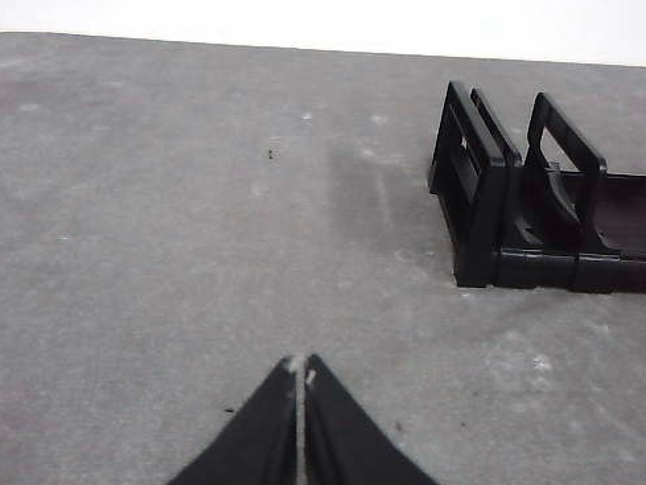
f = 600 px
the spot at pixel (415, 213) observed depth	40.6 cm
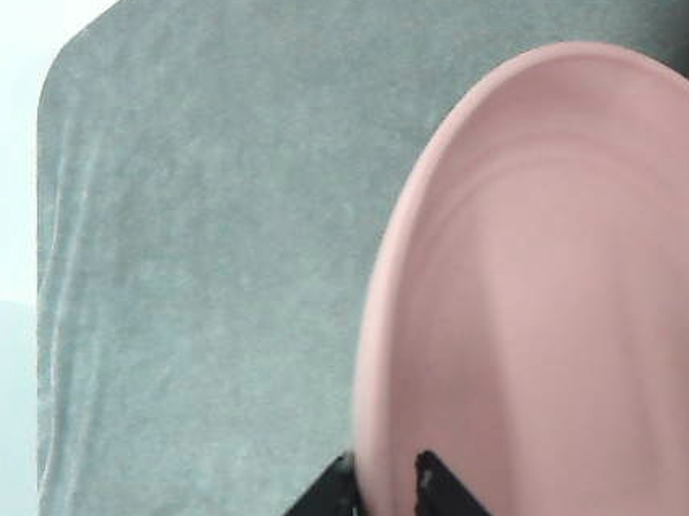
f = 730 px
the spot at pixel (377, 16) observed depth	42.3 cm
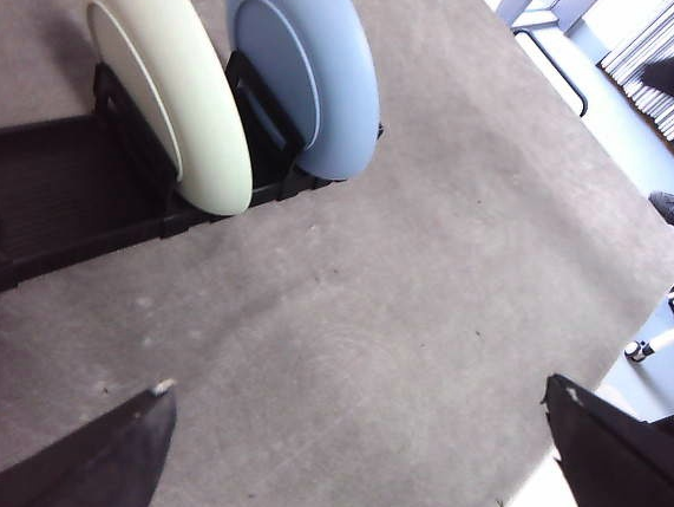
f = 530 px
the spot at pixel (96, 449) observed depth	9.4 cm
